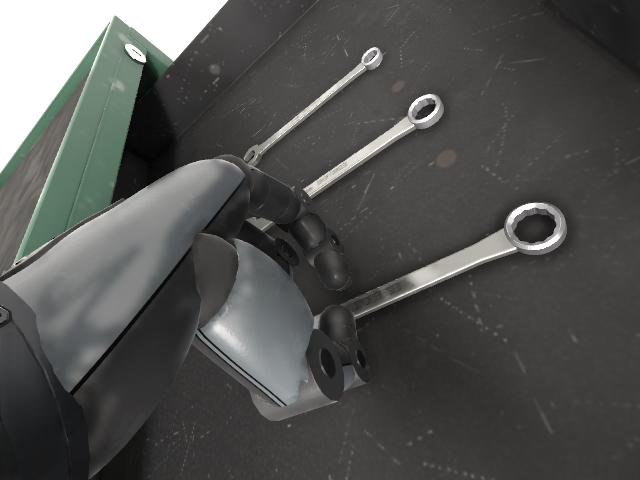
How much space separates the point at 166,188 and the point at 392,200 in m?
0.133

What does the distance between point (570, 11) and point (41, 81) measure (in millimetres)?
624

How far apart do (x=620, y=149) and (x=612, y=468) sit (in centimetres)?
11.4

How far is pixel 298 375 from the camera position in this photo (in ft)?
0.321

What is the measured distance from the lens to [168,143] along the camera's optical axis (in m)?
0.454

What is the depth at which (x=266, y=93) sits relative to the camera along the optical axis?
1.128 ft

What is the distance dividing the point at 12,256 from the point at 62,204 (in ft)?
0.246

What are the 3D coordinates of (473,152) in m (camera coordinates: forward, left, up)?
(0.178, -0.078, 0.045)

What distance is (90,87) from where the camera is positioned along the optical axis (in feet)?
0.934

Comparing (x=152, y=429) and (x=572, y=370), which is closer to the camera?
(x=572, y=370)

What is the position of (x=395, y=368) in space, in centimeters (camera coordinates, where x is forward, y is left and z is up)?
(15.9, -3.4, -5.9)

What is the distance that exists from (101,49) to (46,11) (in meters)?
0.212

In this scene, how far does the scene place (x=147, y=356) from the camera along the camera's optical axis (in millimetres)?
62

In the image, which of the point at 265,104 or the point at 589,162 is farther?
the point at 265,104

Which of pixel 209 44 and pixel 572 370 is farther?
pixel 209 44

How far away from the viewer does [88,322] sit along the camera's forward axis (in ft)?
0.184

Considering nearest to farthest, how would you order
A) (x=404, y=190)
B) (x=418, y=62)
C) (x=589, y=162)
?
(x=589, y=162), (x=404, y=190), (x=418, y=62)

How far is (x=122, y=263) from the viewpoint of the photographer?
0.066 m

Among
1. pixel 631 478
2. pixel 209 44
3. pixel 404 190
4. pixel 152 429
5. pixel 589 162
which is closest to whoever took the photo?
pixel 631 478

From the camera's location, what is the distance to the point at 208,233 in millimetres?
96

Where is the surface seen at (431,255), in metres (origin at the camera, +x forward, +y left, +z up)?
(0.170, -0.054, -0.008)

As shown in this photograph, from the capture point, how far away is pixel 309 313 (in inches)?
4.04

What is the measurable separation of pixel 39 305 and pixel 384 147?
7.54 inches
